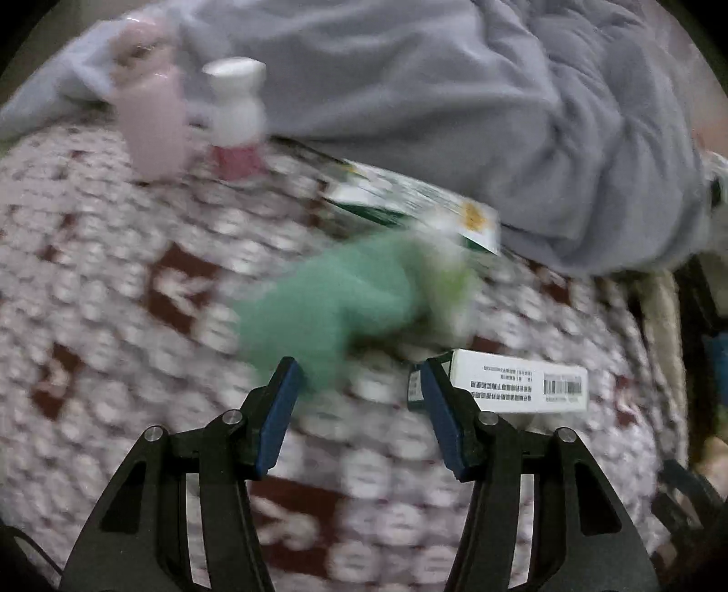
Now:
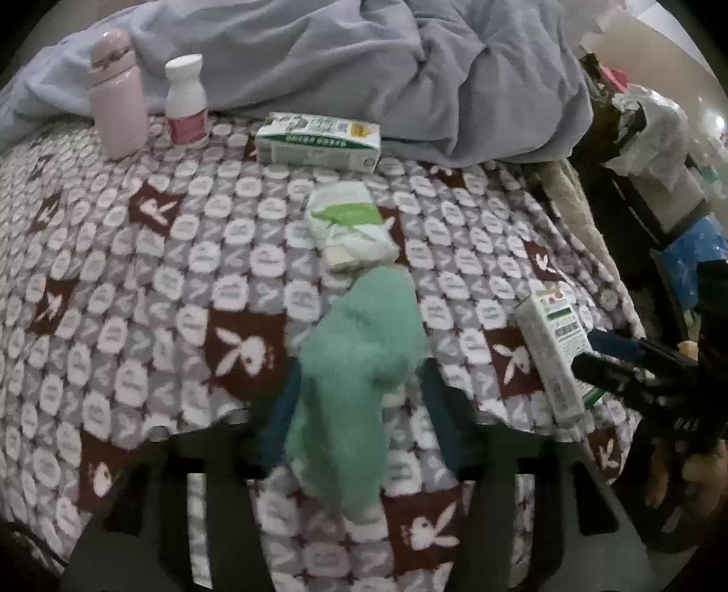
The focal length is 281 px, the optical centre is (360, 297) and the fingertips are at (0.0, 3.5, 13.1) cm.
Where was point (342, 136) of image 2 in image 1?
[451, 224]
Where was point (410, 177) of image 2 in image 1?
[519, 288]
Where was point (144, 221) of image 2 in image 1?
[163, 305]
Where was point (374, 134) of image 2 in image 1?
[492, 228]
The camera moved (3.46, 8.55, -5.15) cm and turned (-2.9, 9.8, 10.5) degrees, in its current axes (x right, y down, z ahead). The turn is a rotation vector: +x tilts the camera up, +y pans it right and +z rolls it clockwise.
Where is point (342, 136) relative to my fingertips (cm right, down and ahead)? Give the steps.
Match in image 1: (451, 224)
Lens distortion: too large to triangulate
Depth by eye ≈ 22.8 cm
Right of the camera ≈ -1.6 cm
Down from the camera ≈ -14.8 cm
From the fingertips = (right, down, depth) − fingertips = (-1.6, -14.8, 22.8) − (0.0, 3.5, 13.1) = (-1.6, -18.3, 9.7) cm
Between the fingers? no
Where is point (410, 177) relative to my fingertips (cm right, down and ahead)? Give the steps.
Match in image 1: (519, 288)
Lens distortion: too large to triangulate
Depth by eye ≈ 26.7 cm
Right of the camera ≈ 5.2 cm
Down from the camera ≈ -12.3 cm
From the fingertips = (right, down, depth) − fingertips = (5.2, -12.3, 26.7) − (0.0, 3.5, 13.1) = (5.2, -15.8, 13.6) cm
Between the fingers? no
